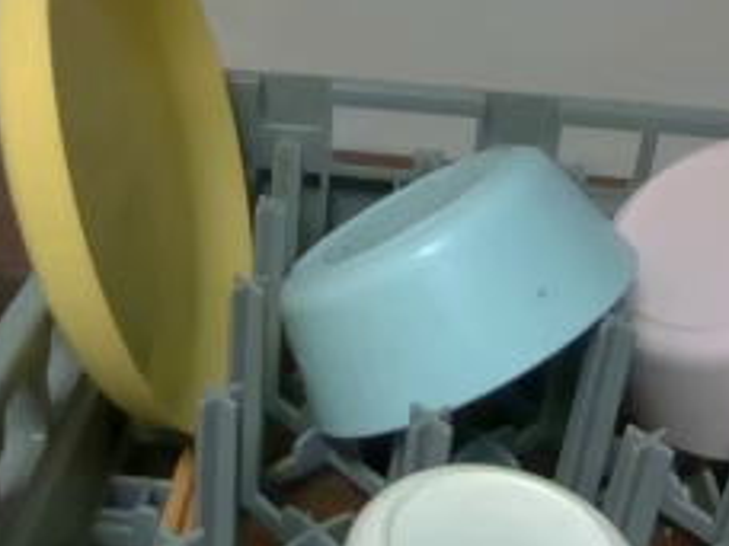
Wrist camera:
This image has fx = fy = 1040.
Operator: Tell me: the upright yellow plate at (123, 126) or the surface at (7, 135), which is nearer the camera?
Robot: The surface at (7, 135)
